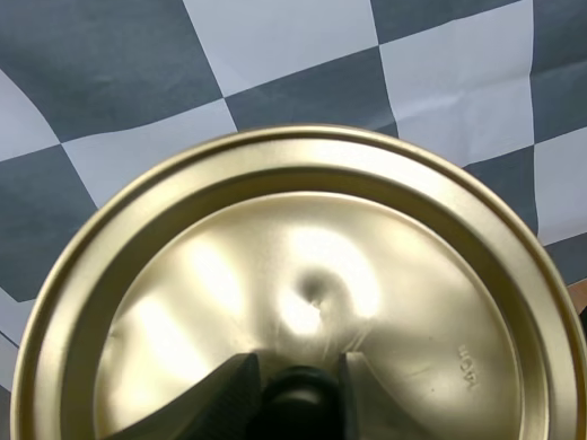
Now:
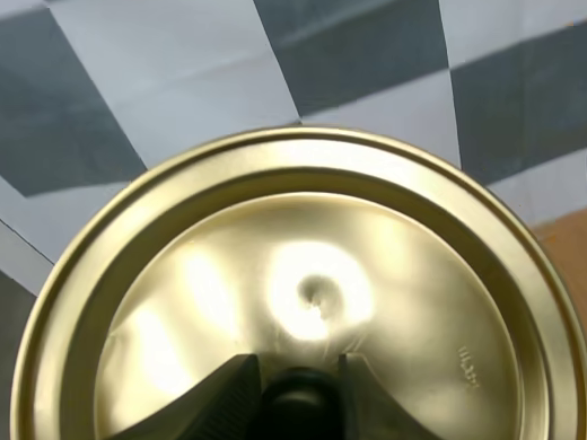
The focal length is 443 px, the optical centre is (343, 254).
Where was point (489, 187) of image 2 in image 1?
hidden
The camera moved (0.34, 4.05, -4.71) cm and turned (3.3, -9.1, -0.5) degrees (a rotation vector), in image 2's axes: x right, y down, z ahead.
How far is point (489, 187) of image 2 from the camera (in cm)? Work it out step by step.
Match in image 1: hidden, so can't triangulate
Estimated depth ≈ 55.9 cm
